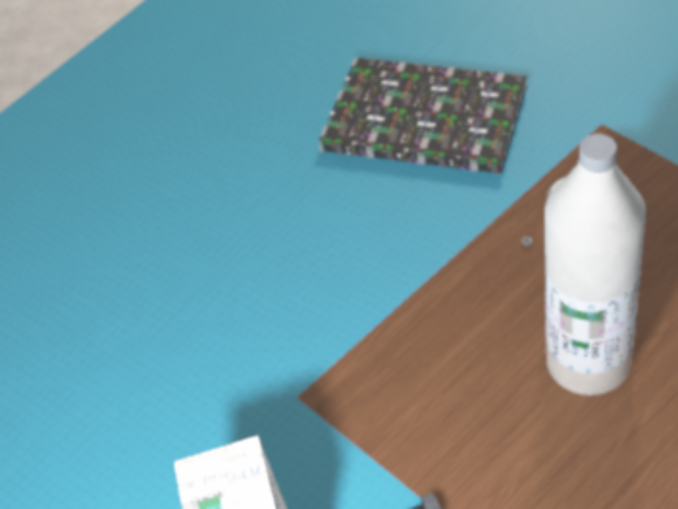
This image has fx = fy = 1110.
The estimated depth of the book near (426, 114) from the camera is 1.38 m.
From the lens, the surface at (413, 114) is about 1.39 m away.
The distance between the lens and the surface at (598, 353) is 1.06 m.
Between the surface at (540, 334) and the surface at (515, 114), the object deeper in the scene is the surface at (515, 114).
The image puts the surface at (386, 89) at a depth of 1.42 m.
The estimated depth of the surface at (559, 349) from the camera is 1.08 m.
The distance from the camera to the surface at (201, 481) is 0.88 m.
